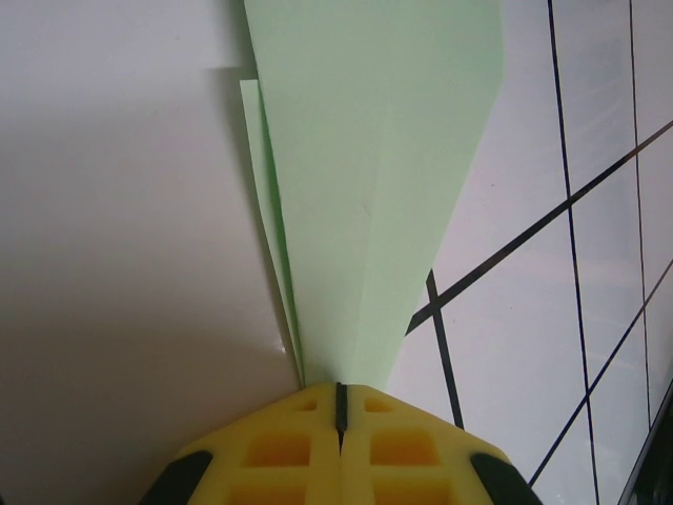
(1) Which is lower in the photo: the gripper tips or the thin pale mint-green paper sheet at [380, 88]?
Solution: the gripper tips
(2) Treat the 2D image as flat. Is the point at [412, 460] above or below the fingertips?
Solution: below
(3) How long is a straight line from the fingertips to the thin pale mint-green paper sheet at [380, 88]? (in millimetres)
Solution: 74 mm
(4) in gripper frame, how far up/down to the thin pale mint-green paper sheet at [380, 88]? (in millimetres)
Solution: up: 64 mm
